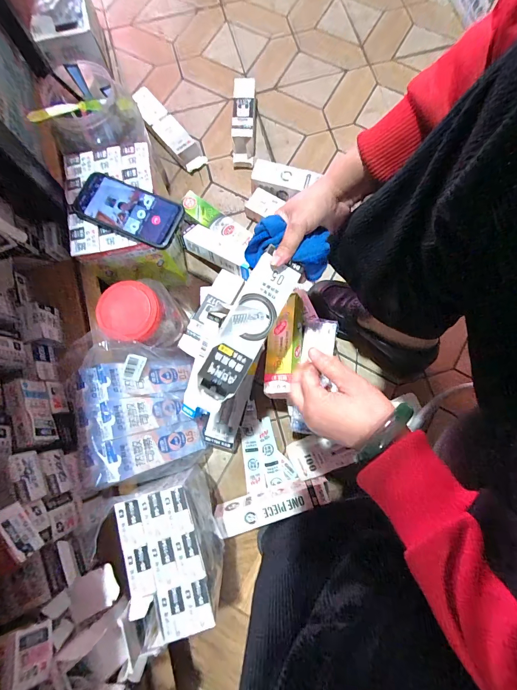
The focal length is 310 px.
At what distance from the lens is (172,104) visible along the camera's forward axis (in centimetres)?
72.4

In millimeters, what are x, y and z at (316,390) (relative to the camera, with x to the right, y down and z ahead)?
(57, 44, 306)

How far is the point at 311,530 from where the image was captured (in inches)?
19.13

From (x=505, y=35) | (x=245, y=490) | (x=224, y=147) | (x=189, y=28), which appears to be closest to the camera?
(x=505, y=35)

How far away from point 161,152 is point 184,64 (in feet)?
0.836

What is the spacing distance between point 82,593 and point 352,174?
0.563 metres

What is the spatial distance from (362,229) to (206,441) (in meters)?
0.414

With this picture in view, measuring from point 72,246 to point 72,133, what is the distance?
7.75 inches

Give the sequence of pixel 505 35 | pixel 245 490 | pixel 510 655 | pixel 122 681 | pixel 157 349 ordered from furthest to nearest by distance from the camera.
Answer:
pixel 245 490 > pixel 157 349 > pixel 122 681 > pixel 505 35 > pixel 510 655

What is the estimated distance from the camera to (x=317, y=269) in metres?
0.413

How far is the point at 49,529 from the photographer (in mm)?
360

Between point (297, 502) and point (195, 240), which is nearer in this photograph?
point (297, 502)

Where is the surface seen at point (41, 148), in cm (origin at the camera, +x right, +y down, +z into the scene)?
(-37.8, -34.3, 54.6)

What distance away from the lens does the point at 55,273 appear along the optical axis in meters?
0.520

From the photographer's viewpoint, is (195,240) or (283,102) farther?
(283,102)

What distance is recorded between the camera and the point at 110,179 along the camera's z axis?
48.4cm

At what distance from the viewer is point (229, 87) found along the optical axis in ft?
2.458

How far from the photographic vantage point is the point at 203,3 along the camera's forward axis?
800 mm

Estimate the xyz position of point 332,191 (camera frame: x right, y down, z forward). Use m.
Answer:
(0.087, -0.179, 0.366)

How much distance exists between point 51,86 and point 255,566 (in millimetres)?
883

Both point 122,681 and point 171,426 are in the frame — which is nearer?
point 122,681

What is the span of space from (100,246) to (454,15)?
98.3 cm

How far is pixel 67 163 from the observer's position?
0.509 meters
